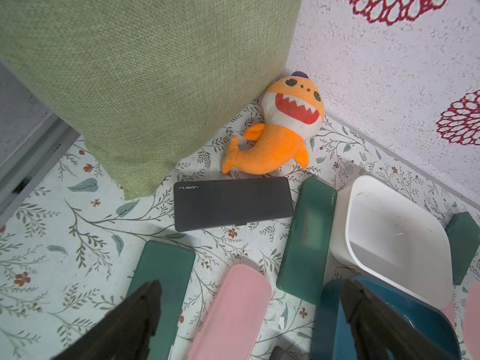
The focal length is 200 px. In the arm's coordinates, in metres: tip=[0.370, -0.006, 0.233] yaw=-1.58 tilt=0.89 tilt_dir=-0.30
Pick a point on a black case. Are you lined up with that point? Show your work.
Black case: at (232, 202)
Going straight down, the gripper lands at: (206, 272)
Gap right in the picture ≈ 0.029 m
Gap up in the picture ≈ 0.094 m
Picture right, in the arm's axes = (cos(yaw), sin(yaw)) = (cos(-1.58), sin(-1.58)) = (-0.009, -1.000)
Picture up, in the arm's axes = (-sin(yaw), cos(yaw)) = (1.000, -0.009)
Move = gap right · picture right + gap up · picture up = 0.029 · (-0.009, -1.000) + 0.094 · (1.000, -0.009) = (0.094, -0.030) m
Goal = tip + move = (0.370, -0.006) + (0.094, -0.030) = (0.464, -0.036) m
Length of the move = √(0.094² + (-0.030)²) = 0.099 m
Lined up (within 0.02 m)? 0.099 ≥ 0.02, so no
